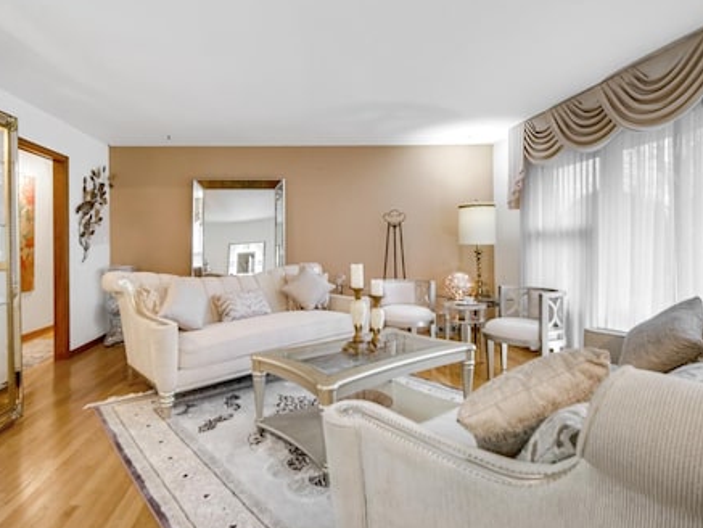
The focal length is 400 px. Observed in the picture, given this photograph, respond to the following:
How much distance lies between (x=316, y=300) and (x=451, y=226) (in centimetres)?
220

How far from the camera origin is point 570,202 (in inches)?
154

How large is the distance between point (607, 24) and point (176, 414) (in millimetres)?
3490

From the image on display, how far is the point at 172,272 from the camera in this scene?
459 cm

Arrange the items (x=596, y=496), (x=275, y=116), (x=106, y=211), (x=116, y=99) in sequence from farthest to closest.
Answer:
(x=106, y=211) → (x=275, y=116) → (x=116, y=99) → (x=596, y=496)

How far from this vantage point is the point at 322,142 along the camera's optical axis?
4.73m

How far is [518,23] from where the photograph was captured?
2.30 m

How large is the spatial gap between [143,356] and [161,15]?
2.13 m

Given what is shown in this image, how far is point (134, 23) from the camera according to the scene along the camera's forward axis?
1.98 meters

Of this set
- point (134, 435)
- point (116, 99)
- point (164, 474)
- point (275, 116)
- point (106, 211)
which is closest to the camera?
point (164, 474)

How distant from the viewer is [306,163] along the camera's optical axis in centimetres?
481

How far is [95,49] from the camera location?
2.21 meters

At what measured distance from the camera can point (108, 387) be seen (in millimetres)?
2948

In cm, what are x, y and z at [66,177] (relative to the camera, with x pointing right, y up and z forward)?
(-286, 86, 358)

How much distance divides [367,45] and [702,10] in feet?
5.76

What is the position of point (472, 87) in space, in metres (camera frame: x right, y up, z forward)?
(0.92, 1.41, 3.24)

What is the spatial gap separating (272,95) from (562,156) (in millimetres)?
2719

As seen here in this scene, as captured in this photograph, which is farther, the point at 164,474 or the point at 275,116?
the point at 275,116

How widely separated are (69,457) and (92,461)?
0.44 feet

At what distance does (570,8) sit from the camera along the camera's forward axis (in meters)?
2.19

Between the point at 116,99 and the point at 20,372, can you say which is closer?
the point at 20,372

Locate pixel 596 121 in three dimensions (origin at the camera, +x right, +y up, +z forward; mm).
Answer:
(1843, 1113, 3292)

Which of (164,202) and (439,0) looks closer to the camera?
(439,0)
